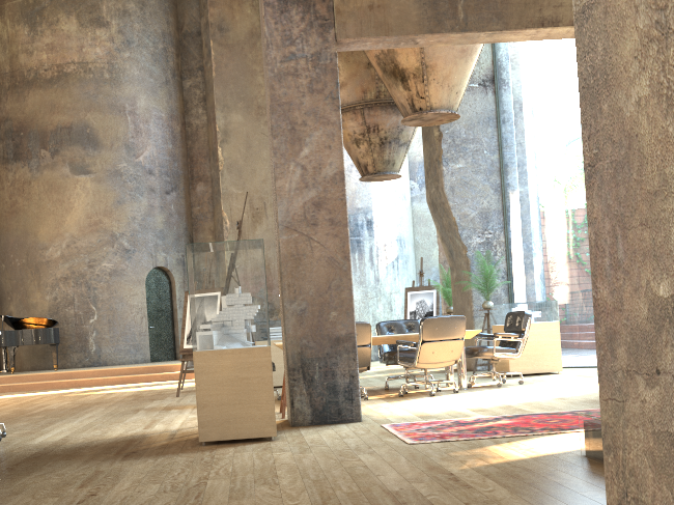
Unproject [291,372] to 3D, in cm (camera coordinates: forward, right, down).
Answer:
(781, -39, 104)

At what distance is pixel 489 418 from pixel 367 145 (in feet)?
34.2

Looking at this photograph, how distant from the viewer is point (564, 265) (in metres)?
31.9

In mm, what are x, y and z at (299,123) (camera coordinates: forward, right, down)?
(8012, -333, -1103)

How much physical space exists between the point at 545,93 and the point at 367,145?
3.90 metres

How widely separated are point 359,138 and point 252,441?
11.0 metres

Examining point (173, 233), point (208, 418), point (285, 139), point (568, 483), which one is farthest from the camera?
point (173, 233)

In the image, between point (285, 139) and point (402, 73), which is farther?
point (402, 73)

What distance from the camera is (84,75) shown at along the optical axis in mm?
21300

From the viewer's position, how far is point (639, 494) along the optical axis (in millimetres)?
1199

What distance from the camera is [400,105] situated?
510 inches

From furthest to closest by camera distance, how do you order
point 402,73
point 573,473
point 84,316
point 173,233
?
point 173,233 > point 84,316 > point 402,73 > point 573,473

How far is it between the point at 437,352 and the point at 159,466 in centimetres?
490

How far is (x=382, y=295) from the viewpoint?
21903mm

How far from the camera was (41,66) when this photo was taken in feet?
69.8

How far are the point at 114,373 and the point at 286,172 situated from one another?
11864 mm

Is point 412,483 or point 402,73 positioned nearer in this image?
point 412,483

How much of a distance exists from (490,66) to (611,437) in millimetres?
14191

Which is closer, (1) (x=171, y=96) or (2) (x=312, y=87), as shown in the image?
(2) (x=312, y=87)

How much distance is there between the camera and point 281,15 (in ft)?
26.5

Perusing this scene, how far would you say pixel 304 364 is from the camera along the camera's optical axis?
25.7ft

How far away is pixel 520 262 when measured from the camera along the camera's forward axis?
2794 centimetres

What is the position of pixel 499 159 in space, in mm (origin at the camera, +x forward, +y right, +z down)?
(14842, 2567, -1461)
